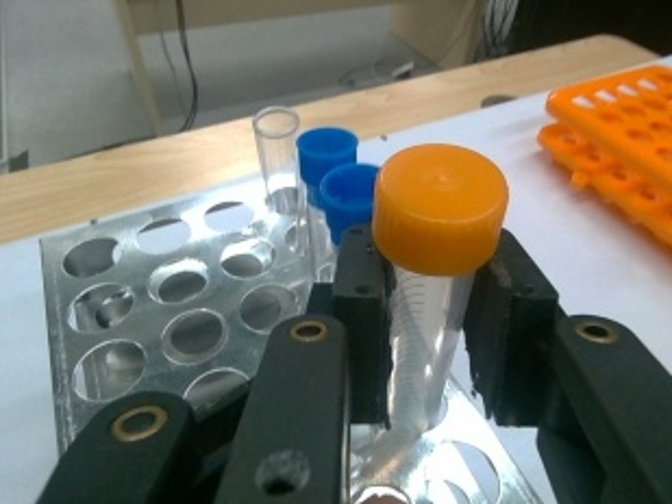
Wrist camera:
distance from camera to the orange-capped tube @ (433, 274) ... 79 millimetres.
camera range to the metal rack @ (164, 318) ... 146 millimetres.
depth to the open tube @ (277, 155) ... 160 millimetres.
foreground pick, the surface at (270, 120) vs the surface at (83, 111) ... The surface at (270, 120).
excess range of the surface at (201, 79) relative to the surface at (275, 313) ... 1700 millimetres.
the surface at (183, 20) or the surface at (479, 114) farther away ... The surface at (183, 20).
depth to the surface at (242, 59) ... 1972 millimetres.
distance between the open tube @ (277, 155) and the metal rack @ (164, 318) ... 63 millimetres.
